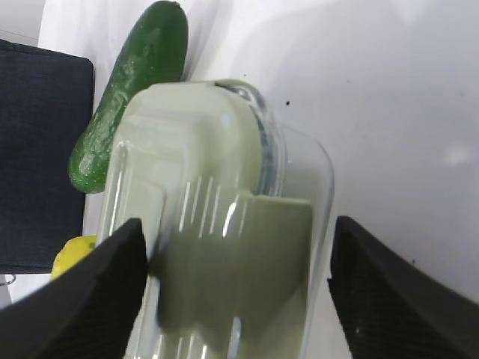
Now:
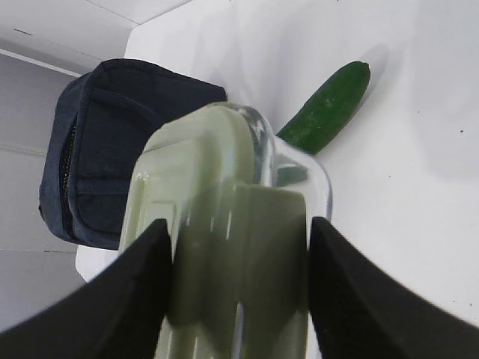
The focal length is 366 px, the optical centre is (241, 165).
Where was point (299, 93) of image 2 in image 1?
hidden
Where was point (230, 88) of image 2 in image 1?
[98, 59]
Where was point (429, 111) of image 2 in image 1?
[254, 72]
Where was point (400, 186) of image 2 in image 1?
hidden
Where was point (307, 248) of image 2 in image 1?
on the gripper
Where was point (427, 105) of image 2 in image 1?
[253, 62]
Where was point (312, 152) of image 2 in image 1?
hidden
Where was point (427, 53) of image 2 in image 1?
out of view
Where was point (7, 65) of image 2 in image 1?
out of view
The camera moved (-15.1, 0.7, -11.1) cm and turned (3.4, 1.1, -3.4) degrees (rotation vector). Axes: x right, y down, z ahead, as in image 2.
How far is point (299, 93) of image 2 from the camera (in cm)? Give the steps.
Match in image 1: hidden, so can't triangulate
Depth by eye: about 43.1 cm
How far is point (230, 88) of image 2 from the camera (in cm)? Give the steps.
Match in image 1: (98, 59)
Lens distortion: small
Without the rotation = (98, 59) rotated by (-3.4, -1.1, 3.4) degrees = (98, 73)
Shift in x = 98 - 230 = -132 px
Pixels from centre = 98 - 241 = -143 px
Depth = (focal length * move right - pixels from centre * move ahead) / shift = (366 * (-15.1) - (-143) * (-11.1)) / (-132) = (-5526.6 - 1587.3) / (-132) = -7113.9 / (-132) = 53.9 cm
